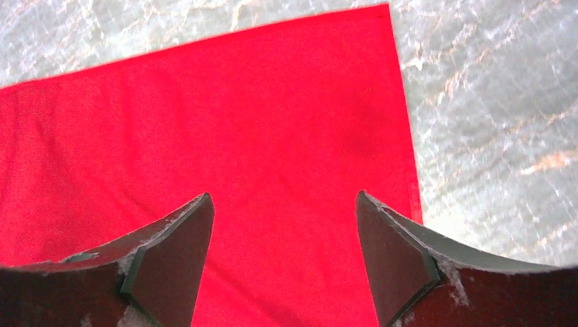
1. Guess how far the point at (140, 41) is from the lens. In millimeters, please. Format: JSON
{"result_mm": 300}
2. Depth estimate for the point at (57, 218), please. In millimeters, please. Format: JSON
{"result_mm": 326}
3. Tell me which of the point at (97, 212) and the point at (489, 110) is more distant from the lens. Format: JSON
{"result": "point at (97, 212)"}
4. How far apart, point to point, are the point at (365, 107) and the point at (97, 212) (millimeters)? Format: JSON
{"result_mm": 288}
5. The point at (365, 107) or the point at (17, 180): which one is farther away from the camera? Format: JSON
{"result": "point at (17, 180)"}
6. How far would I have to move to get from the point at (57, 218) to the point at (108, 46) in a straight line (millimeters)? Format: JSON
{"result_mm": 192}
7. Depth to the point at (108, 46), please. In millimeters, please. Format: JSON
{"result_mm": 308}
